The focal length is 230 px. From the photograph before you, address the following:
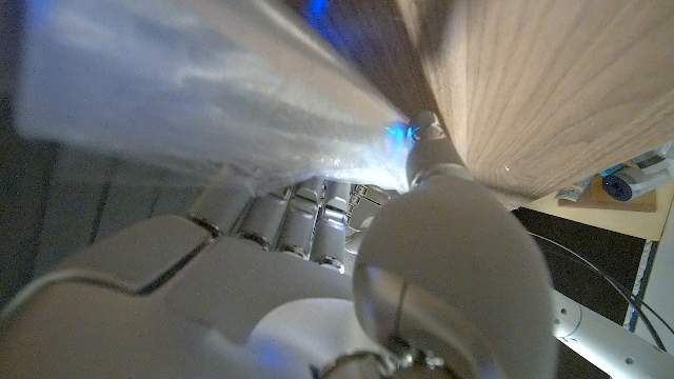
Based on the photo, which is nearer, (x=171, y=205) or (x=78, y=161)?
(x=78, y=161)

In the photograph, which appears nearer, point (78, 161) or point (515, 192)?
point (515, 192)

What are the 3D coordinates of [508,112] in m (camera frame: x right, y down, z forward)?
(0.118, -0.052, 0.157)

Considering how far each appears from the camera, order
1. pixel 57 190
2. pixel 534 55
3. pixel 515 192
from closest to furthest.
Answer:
1. pixel 534 55
2. pixel 515 192
3. pixel 57 190

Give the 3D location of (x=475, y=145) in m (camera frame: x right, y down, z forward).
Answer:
(0.146, -0.047, 0.238)

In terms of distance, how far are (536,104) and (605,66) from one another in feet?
0.130

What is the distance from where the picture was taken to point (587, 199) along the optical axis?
1.579 m

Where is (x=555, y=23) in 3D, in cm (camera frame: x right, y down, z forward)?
(8.4, -5.9, 8.7)

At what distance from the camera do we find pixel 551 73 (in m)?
0.112

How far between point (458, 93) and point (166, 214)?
81.2cm

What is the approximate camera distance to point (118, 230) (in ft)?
2.033

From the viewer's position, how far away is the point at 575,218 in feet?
5.427

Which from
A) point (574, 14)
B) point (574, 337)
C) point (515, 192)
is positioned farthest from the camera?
point (574, 337)

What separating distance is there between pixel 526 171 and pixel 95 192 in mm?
843

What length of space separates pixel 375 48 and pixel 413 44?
0.81 inches

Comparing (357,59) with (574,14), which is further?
(357,59)

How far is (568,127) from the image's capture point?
0.511 ft

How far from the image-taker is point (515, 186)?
0.365m

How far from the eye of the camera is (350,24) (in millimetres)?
115

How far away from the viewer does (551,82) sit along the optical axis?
119mm

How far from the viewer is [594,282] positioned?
4.945ft

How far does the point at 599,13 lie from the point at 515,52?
0.027 meters

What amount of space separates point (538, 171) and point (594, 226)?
208.3cm
